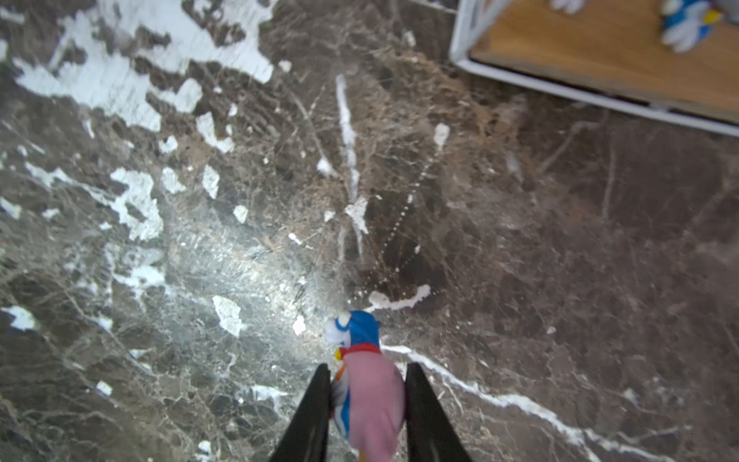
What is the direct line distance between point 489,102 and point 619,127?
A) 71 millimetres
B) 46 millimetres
A
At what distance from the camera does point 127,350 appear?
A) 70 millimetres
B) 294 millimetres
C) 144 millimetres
C
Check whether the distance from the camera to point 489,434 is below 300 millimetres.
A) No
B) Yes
B
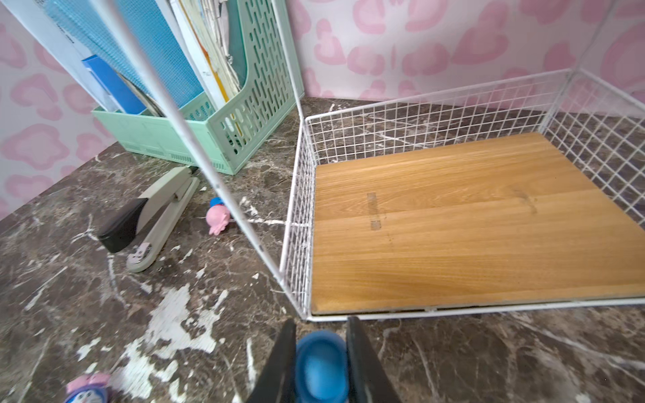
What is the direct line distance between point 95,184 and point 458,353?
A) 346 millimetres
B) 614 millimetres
B
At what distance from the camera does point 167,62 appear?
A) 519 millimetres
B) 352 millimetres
B
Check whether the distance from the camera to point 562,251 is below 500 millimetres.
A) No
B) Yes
B
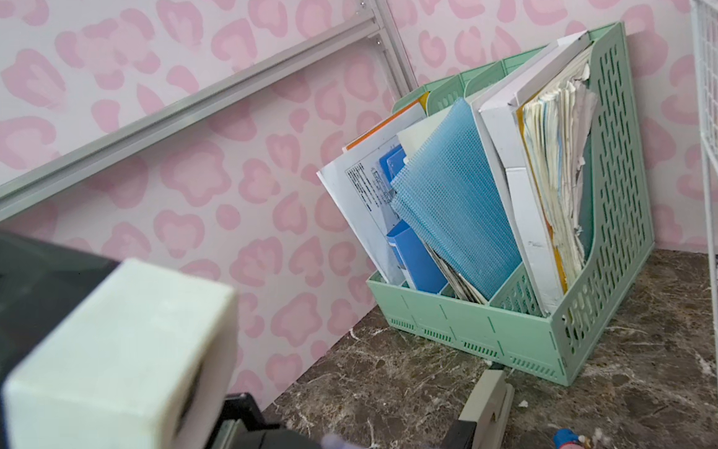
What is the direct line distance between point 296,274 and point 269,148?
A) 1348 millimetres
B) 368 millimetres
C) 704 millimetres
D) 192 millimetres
D
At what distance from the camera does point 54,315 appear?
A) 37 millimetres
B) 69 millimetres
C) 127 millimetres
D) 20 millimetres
B
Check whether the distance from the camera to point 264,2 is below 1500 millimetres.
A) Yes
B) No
A
